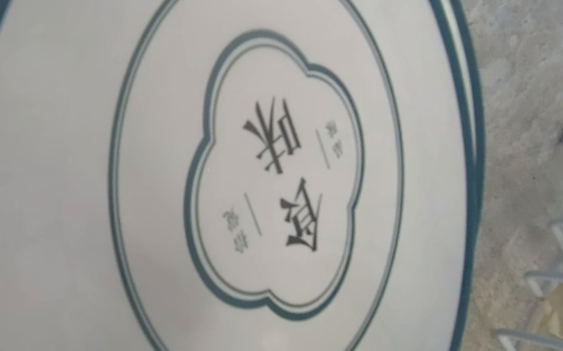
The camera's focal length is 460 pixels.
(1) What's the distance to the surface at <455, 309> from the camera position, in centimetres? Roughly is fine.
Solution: 20 centimetres.
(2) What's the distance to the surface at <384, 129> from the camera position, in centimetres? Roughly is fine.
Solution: 18 centimetres.
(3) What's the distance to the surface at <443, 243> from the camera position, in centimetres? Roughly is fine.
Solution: 20 centimetres.
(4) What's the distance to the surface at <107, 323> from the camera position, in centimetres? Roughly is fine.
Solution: 10 centimetres.
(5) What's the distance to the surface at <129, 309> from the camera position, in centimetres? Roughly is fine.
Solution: 11 centimetres.
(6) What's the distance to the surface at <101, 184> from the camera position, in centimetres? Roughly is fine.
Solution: 10 centimetres.
